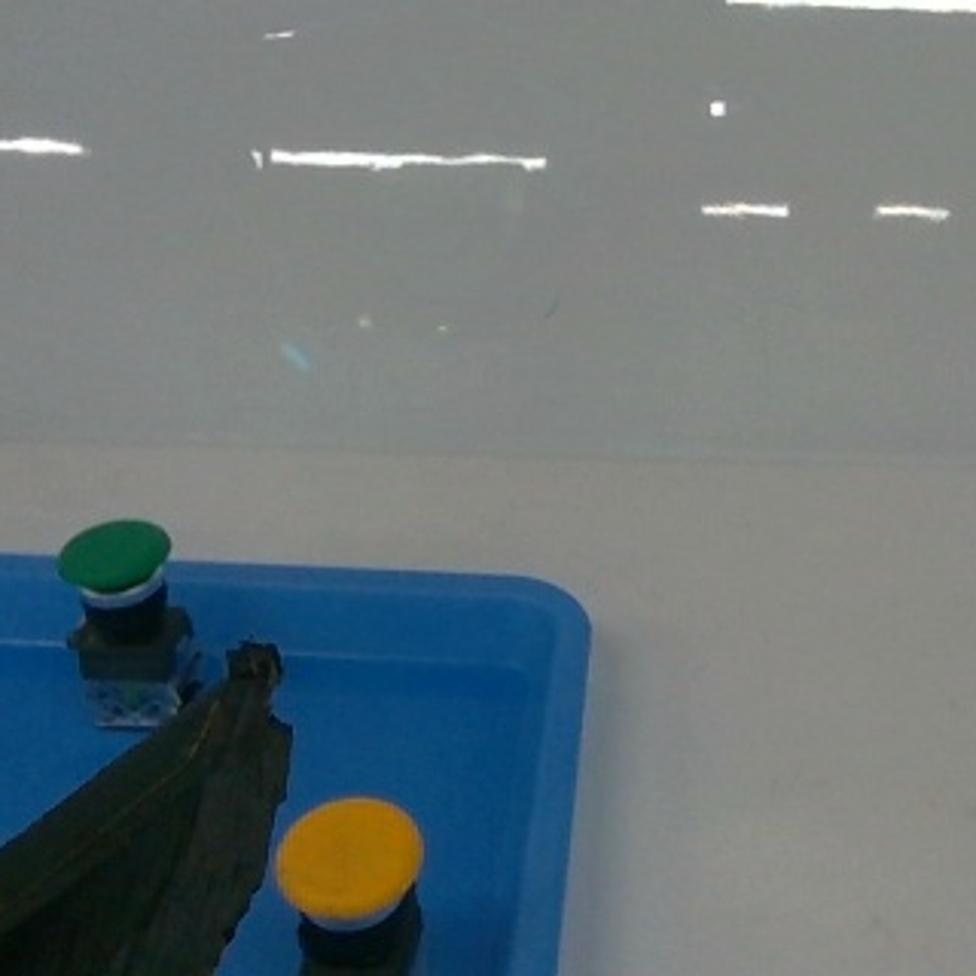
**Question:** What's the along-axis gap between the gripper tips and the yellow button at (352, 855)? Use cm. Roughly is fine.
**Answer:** 15 cm

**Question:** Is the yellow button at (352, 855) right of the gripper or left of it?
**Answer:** left

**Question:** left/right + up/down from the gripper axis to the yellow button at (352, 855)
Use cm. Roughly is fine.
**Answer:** 10 cm left / 19 cm down

